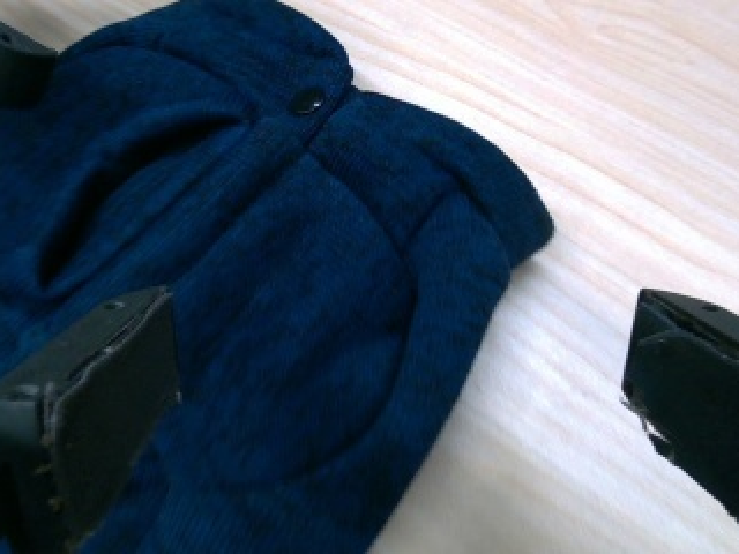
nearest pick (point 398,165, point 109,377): Point 109,377
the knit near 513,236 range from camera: 14.8 centimetres
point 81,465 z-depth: 6.2 centimetres
